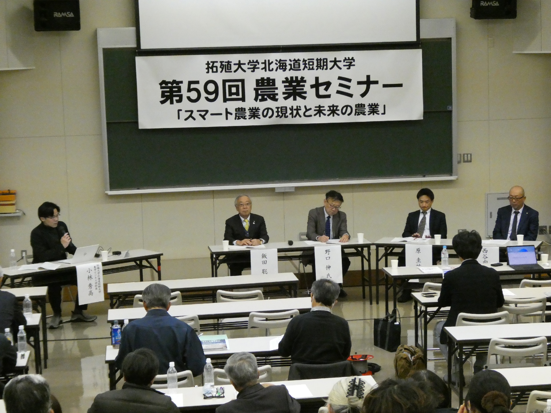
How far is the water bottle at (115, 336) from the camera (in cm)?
949.4
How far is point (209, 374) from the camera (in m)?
8.210
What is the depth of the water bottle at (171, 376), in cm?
822.5
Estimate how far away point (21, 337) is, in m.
9.357
